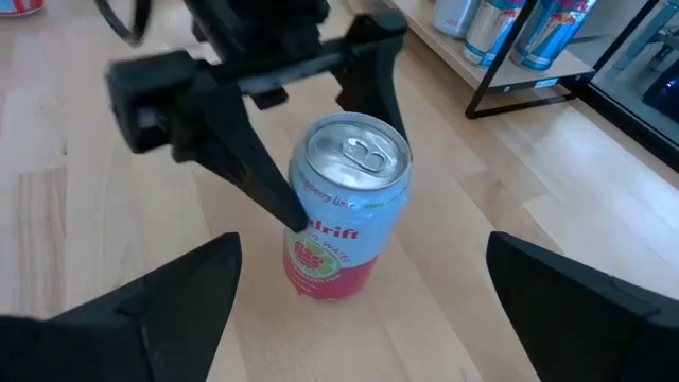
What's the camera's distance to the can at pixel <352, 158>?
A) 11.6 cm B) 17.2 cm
B)

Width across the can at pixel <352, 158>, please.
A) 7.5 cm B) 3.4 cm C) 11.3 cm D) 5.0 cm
D)

